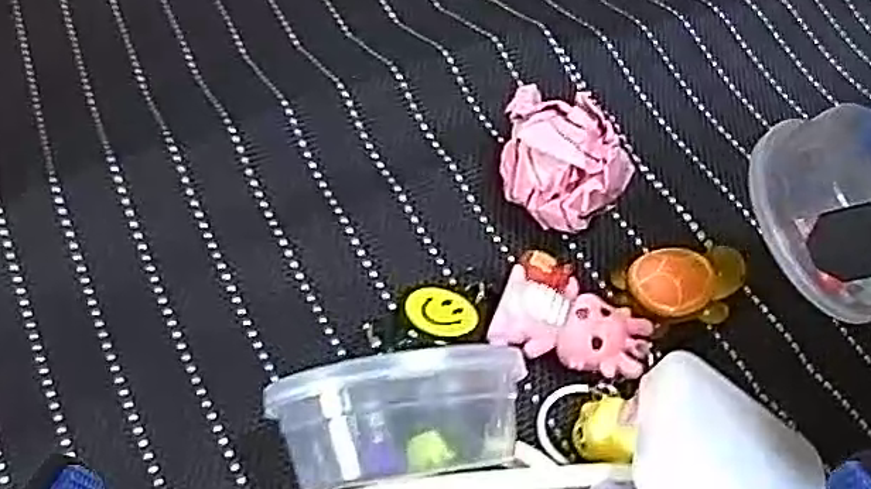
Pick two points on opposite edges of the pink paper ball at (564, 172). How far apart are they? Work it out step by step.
Physical size ≈ 4.3 cm
Endpoints: (555, 230), (579, 91)
Size in the image = √((579 - 555)² + (230 - 91)²) = 141 px
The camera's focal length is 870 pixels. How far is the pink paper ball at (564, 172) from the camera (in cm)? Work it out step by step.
Depth = focal length · physical size / size in the image = 870 · 4.3 / 141 = 26.5 cm
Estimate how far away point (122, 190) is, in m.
0.256
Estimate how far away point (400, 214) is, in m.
0.269
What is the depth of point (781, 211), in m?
0.212
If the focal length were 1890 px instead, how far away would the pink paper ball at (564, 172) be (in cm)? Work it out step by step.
Depth = focal length · physical size / size in the image = 1890 · 4.3 / 141 = 57.6 cm
